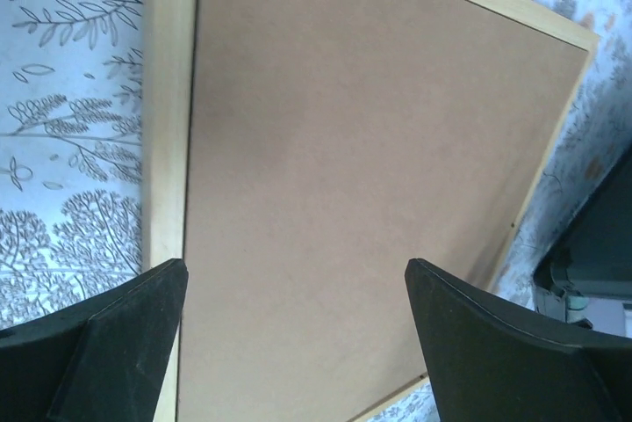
Operator: How far must the arm move sideways so the gripper is aligned with the brown board at column 380, row 105? No need to be exact.
Robot: Approximately 49mm to the right.
Operator: Quick check: fingertips to the brown board at column 380, row 105, along the approach axis, how far? No need to be exact.
Robot: The brown board at column 380, row 105: 119mm.
